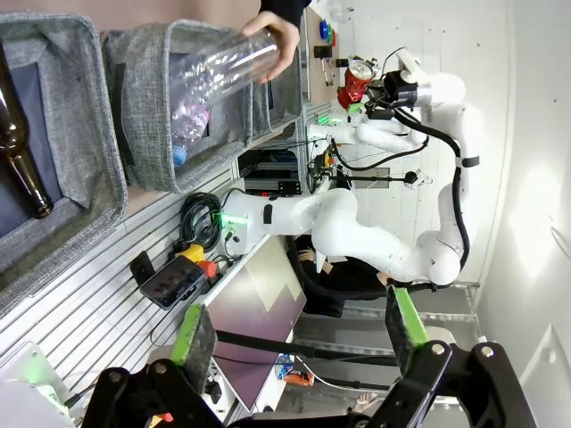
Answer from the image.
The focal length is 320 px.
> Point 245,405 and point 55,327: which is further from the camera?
point 245,405
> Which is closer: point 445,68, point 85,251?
point 85,251
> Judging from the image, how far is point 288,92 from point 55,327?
~83.9 cm
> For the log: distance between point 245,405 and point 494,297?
~335.9 cm
